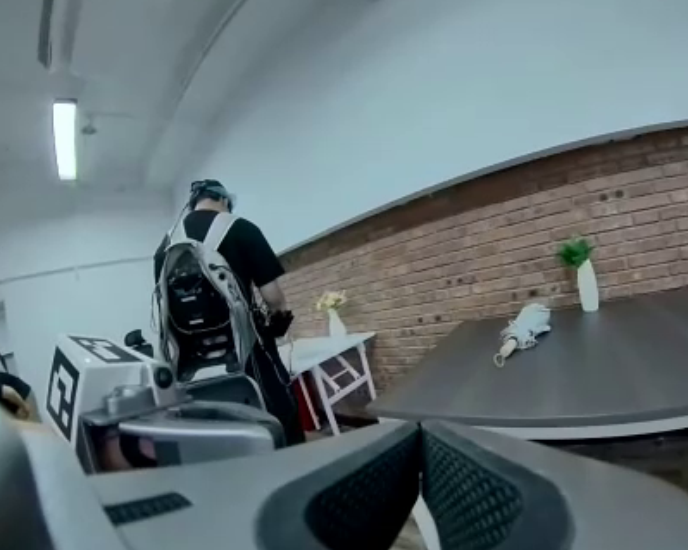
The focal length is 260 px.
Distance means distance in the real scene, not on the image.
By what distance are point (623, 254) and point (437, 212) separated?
900 mm

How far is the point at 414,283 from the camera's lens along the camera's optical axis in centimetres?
139.1

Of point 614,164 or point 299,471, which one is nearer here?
point 299,471

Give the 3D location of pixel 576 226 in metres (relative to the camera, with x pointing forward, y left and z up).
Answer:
(0.805, -0.951, 0.231)

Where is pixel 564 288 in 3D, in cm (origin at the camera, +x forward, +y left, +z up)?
(85.6, -93.5, -4.5)

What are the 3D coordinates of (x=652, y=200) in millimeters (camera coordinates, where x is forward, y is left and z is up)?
(563, -1188, 348)

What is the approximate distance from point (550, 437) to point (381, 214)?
1351 mm

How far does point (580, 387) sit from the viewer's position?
0.354 meters

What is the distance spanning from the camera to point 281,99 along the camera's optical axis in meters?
1.859

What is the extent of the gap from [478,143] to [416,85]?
18.78 inches

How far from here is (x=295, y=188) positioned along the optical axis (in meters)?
1.807

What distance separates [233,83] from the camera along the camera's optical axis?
2.384m

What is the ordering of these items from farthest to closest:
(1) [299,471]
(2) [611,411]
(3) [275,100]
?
(3) [275,100]
(2) [611,411]
(1) [299,471]

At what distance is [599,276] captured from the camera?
74.8 centimetres

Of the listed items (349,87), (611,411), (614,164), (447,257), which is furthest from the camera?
(349,87)

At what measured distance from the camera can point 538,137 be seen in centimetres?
78.1

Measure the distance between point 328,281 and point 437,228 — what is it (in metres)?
0.884

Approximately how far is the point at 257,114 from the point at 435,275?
1982 mm

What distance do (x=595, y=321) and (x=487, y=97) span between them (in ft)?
3.360

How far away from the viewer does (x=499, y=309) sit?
1072 mm

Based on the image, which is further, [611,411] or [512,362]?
[512,362]

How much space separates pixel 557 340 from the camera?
0.596 metres

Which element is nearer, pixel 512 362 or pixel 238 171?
pixel 512 362
